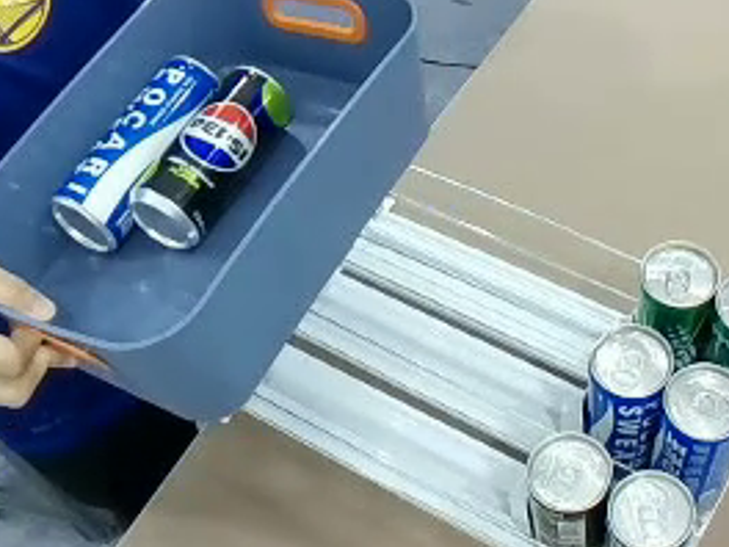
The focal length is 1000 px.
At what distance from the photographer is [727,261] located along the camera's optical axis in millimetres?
777

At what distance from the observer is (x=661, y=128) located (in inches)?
34.06

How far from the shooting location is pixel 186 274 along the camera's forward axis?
59.7 centimetres

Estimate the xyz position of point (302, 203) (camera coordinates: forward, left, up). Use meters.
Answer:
(0.524, 0.033, 0.037)

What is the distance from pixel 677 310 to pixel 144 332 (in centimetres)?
32.7

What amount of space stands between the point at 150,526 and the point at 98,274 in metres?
0.230

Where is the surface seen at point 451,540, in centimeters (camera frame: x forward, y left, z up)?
(69.0, -6.2, -18.9)

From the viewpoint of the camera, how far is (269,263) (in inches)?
20.35

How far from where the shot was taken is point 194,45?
2.195ft

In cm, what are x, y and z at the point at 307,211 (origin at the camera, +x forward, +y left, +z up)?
(53.1, 3.0, 3.3)

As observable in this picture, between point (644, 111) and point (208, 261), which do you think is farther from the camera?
point (644, 111)

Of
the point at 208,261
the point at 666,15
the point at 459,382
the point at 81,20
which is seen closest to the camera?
the point at 208,261

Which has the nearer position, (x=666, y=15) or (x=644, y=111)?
(x=644, y=111)

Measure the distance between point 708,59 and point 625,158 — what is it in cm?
15.5

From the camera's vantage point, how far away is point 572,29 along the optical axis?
957 mm

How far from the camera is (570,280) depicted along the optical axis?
791 millimetres

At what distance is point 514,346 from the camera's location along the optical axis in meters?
0.764

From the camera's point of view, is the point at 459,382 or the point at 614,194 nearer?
the point at 459,382

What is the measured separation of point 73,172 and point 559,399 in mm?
384

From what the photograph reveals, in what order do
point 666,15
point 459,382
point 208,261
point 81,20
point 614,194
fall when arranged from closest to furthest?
1. point 208,261
2. point 81,20
3. point 459,382
4. point 614,194
5. point 666,15

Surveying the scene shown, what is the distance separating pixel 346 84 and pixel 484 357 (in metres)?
0.241

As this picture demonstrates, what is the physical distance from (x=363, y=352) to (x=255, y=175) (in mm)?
213

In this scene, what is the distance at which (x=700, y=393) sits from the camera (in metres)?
0.566
